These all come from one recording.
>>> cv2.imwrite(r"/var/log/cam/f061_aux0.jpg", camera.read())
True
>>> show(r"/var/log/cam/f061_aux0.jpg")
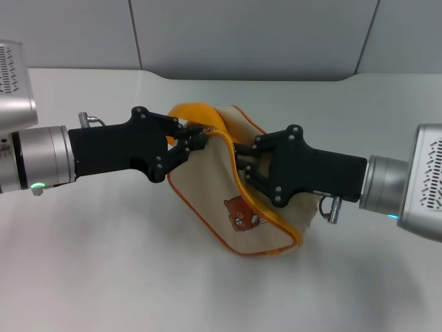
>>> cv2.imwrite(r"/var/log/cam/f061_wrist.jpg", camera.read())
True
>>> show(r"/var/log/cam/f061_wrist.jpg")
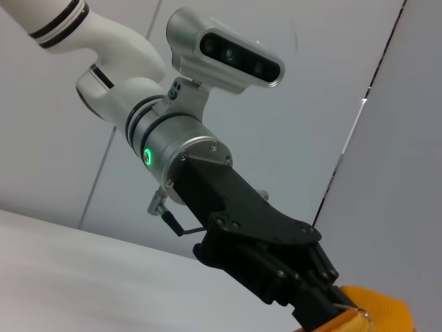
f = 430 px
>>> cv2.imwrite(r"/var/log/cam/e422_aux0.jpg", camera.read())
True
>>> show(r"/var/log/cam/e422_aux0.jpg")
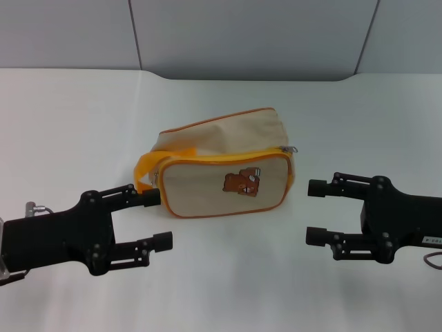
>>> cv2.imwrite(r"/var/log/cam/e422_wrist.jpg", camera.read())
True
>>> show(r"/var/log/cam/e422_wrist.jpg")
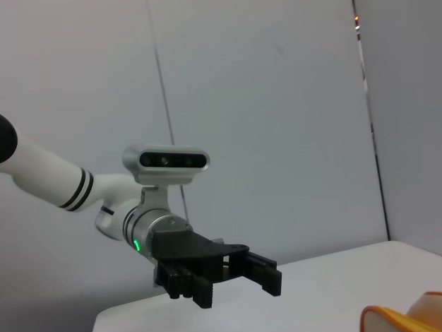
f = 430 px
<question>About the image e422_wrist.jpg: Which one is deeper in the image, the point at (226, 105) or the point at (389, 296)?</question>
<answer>The point at (226, 105) lies farther out.</answer>
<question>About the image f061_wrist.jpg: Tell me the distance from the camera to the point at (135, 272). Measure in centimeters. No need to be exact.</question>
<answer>The point at (135, 272) sits about 61 cm away.</answer>
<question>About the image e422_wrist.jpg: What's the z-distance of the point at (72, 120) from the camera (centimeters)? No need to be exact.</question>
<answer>Approximately 76 cm.</answer>
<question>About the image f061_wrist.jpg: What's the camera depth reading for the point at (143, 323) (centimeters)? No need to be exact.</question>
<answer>The depth is 49 cm.</answer>
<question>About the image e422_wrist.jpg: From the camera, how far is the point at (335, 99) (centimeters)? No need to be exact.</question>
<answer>Roughly 87 cm from the viewpoint.</answer>
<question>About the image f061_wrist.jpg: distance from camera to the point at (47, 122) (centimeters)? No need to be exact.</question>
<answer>The depth is 66 cm.</answer>
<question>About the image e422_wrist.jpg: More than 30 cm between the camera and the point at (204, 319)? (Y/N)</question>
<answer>Y</answer>
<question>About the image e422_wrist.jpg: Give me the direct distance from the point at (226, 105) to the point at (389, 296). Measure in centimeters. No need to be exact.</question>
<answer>About 43 cm, straight-line.</answer>
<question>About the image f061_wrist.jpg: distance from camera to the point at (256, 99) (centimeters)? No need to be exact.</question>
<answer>74 cm from the camera.</answer>
